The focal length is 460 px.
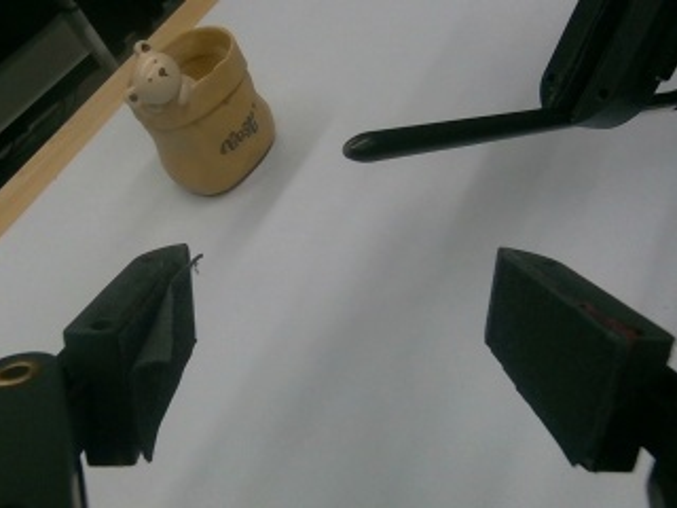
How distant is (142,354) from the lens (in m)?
0.071

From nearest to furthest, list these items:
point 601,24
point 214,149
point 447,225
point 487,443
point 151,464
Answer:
point 601,24, point 487,443, point 151,464, point 447,225, point 214,149

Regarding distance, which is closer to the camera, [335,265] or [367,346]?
[367,346]

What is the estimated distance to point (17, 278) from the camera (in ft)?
1.043

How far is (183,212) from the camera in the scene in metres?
0.316

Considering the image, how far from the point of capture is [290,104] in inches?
14.03

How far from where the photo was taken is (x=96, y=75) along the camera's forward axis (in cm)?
153.7

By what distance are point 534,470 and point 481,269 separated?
3.73 inches

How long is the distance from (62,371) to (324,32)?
0.401 meters

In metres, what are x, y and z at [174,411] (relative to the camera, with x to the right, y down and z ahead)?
(-0.086, 0.082, 0.232)

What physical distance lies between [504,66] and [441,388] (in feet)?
0.751

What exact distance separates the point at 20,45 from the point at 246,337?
1.601 meters

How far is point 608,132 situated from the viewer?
27.4 cm

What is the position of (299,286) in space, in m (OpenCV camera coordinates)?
(-0.023, 0.019, 0.260)

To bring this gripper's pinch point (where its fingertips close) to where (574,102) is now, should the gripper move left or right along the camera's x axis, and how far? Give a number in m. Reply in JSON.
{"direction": "right", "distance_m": 0.075}

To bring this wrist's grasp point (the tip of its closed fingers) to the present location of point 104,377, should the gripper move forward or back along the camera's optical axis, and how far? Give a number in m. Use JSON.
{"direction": "back", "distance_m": 0.048}

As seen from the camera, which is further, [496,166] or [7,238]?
[7,238]

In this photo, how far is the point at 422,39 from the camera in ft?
1.192

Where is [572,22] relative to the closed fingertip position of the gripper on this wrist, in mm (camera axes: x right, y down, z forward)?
(73, -80, 36)

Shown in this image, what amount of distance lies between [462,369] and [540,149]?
14.3cm

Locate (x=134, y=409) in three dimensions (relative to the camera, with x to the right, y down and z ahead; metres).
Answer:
(-0.031, 0.024, 0.068)

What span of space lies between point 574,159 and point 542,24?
13.2 centimetres

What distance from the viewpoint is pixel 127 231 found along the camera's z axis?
1.046ft

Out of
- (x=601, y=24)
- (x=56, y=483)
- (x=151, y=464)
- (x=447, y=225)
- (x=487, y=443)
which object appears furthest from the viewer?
(x=447, y=225)

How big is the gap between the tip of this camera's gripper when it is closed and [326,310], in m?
0.135

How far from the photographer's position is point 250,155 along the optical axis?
0.308m

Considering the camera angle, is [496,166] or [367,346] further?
[496,166]
